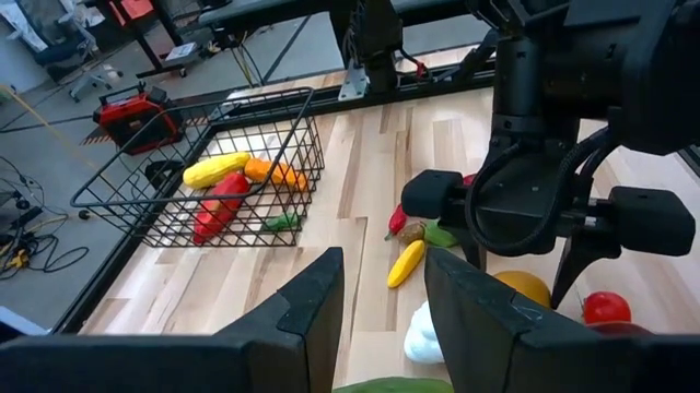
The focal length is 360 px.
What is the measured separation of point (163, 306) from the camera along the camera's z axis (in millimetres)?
437

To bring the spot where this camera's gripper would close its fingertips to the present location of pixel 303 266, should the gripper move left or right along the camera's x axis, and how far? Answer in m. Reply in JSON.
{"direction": "left", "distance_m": 0.070}

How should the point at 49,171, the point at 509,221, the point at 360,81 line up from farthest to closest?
1. the point at 49,171
2. the point at 360,81
3. the point at 509,221

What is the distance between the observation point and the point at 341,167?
54.7cm

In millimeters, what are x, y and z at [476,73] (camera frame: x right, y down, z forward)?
(212, -218, 608)

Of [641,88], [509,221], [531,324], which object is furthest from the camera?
[509,221]

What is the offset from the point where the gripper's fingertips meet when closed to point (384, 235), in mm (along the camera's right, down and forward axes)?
(28, 24, 319)

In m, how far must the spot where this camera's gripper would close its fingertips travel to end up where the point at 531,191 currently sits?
0.141

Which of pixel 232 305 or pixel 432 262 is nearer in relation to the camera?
pixel 432 262

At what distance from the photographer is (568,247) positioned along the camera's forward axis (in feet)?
0.835

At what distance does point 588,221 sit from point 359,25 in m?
0.454

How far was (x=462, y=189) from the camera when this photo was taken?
0.932ft

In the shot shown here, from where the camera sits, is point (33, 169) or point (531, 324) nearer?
point (531, 324)

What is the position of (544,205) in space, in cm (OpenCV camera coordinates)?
(10.8, 0.3, 19.9)

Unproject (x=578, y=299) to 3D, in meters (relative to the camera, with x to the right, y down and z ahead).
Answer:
(0.202, 0.090, 0.316)

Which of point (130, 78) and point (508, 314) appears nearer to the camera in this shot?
point (508, 314)

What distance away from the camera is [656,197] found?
0.232 m

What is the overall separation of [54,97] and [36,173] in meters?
1.966

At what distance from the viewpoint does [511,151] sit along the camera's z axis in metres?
0.227

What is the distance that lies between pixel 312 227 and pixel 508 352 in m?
0.419

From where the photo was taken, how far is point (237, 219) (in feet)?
1.694

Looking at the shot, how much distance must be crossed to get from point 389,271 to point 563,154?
8.70 inches

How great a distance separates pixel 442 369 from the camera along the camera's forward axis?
11.90 inches

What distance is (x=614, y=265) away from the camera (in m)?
0.329

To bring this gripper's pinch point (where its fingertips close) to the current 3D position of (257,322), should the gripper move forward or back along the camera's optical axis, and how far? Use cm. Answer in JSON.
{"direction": "back", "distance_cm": 4.8}

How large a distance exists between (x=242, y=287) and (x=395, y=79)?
0.442 metres

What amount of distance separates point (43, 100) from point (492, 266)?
576.3 centimetres
